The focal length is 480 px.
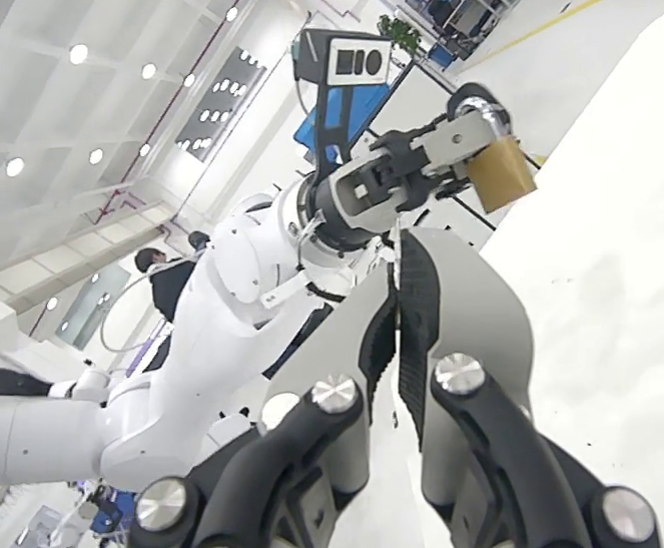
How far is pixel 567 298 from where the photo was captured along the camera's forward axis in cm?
40.8

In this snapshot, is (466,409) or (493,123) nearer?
(466,409)

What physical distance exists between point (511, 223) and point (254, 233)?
1.179ft

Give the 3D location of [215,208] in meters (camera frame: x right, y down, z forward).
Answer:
(-1.434, -0.863, 6.346)

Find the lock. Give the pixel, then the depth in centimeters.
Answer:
(504, 176), 25.6 centimeters

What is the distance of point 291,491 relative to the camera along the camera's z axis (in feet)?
0.248

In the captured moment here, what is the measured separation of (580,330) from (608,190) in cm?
15.9

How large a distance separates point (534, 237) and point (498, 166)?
300mm

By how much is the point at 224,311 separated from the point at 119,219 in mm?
6595

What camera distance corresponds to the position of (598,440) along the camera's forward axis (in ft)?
0.969

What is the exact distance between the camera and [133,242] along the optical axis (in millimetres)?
6386

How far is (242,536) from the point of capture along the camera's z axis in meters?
0.066

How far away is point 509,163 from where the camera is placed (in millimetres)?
252

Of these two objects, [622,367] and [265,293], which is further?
[265,293]

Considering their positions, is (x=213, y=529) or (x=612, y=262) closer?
(x=213, y=529)

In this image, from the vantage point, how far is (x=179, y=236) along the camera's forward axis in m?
6.516

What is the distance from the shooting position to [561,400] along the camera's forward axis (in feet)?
1.140

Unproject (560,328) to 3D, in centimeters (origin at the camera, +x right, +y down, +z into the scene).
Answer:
(19.9, 4.5, 39.3)
